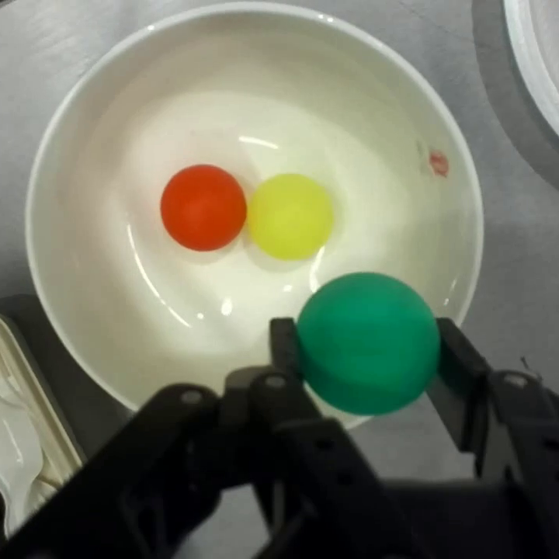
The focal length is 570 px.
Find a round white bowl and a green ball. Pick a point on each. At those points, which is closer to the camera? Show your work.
Round white bowl: pixel (374, 148), depth: about 25.5 cm
Green ball: pixel (367, 341), depth: about 15.1 cm
Compare the depths: 15.1 < 25.5
Closer: green ball
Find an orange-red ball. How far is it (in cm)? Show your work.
Pixel: (203, 207)
Opposite edges: (203, 164), (203, 251)
Size in the image = 251 - 164 = 87 px
True size: about 3.9 cm
Depth = focal length * true size / size in the image = 570 * 3.9 / 87 = 25.6 cm
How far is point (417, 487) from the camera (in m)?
0.097
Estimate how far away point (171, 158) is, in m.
0.272
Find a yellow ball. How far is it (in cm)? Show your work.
Pixel: (290, 216)
Opposite edges: (247, 217), (334, 217)
Size in the image = 334 - 247 = 87 px
True size: about 3.9 cm
Depth = focal length * true size / size in the image = 570 * 3.9 / 87 = 25.6 cm
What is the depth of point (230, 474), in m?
0.120
